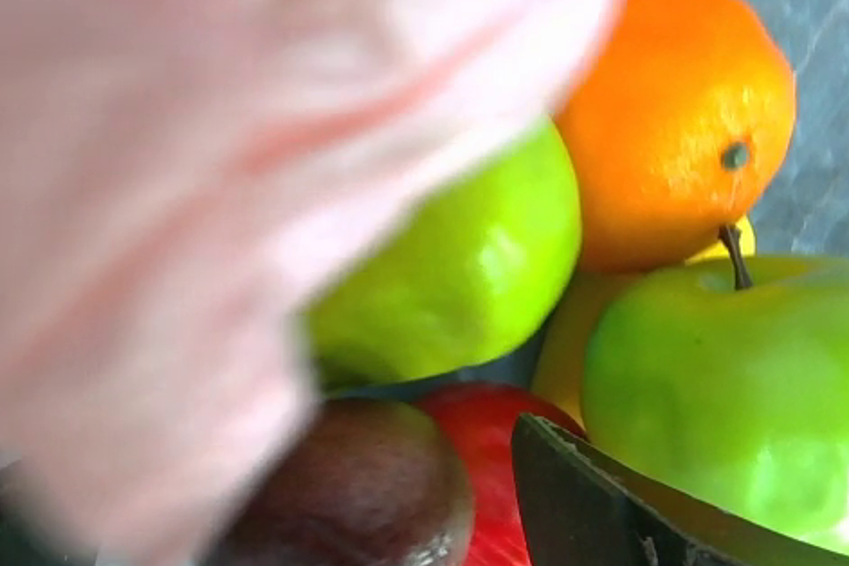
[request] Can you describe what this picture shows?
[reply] It is a close-up of brightly coloured fruits in green, orange, red, yellow and dark purple-brown on a grey surface, partly blocked by a large blurry pinkish shape.
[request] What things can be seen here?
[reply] Several fruits, a blurry pinkish shape and a dark gripper jaw
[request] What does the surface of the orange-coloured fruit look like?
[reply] It is shiny and slightly bumpy, with a small dark green spot where the stem would be.
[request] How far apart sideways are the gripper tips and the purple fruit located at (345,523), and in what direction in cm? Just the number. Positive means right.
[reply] +0.6
